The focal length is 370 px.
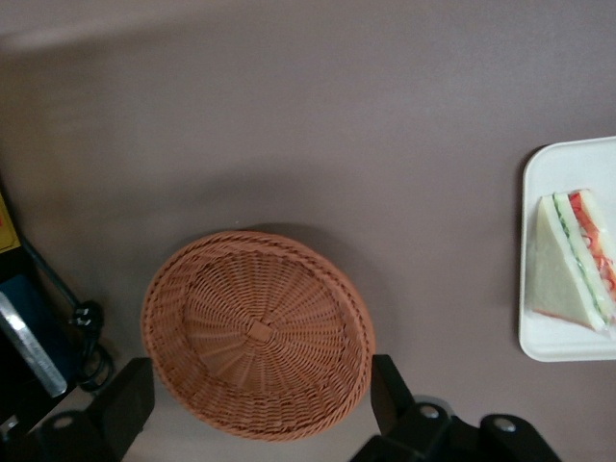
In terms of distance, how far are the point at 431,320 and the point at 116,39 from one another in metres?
0.502

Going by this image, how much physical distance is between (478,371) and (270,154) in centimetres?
38.5

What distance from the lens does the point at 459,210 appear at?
1.407 ft

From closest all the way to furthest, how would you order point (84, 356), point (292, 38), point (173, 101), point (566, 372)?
point (292, 38) < point (173, 101) < point (566, 372) < point (84, 356)

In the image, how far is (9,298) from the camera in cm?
44.9

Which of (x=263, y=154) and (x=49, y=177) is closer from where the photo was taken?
(x=263, y=154)

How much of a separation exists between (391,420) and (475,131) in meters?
0.365

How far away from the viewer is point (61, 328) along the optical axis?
0.543 m

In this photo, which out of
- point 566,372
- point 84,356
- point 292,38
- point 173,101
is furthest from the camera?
point 84,356

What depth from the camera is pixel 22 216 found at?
0.503 meters

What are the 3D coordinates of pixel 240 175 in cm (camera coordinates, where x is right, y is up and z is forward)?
(-8.5, 7.3, 44.8)

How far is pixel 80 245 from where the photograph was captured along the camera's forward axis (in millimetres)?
506

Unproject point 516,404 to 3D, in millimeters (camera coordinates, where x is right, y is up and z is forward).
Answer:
(275, -225, 495)

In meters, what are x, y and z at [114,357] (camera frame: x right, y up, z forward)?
(-0.295, -0.182, 0.557)

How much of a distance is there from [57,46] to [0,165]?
177 millimetres

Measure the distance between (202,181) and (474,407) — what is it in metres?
0.468

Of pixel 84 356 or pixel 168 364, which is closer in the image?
pixel 168 364

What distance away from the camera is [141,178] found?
0.466 m

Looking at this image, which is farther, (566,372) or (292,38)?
(566,372)

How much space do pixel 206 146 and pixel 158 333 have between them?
0.246 metres

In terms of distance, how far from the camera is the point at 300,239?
463 mm

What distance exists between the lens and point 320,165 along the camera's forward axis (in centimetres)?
43.3

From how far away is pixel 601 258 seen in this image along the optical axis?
364 millimetres
